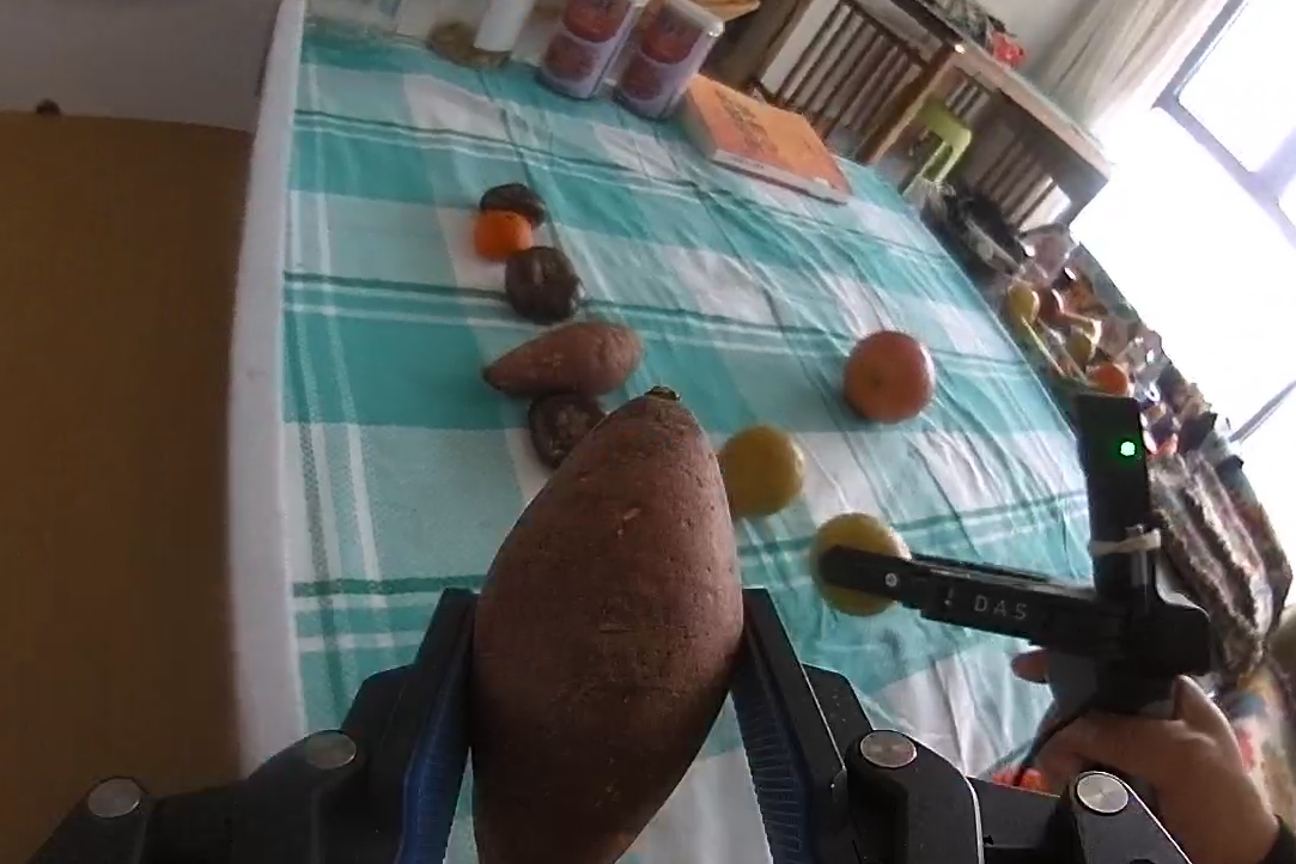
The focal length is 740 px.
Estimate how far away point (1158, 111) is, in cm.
249.0
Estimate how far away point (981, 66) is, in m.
1.873
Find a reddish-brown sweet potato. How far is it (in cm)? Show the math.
Position in the image: (613, 596)
Edge pixels: (475, 639), (719, 704)
Apparent size = √((719 - 475)² + (704 - 639)²) = 253 px
True size ≈ 3.7 cm
Distance from the camera = focal length × true size / apparent size = 740 × 3.7 / 253 = 10.8 cm
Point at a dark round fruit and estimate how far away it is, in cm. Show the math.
Position in the image: (540, 283)
Edge pixels: (505, 284), (579, 284)
Apparent size = 579 - 505 = 74 px
True size ≈ 4.3 cm
Distance from the camera = focal length × true size / apparent size = 740 × 4.3 / 74 = 43.0 cm
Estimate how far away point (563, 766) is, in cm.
9.1
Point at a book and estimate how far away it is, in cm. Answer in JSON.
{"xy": [740, 132], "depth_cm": 72.3}
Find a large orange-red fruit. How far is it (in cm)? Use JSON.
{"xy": [886, 375], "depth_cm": 49.5}
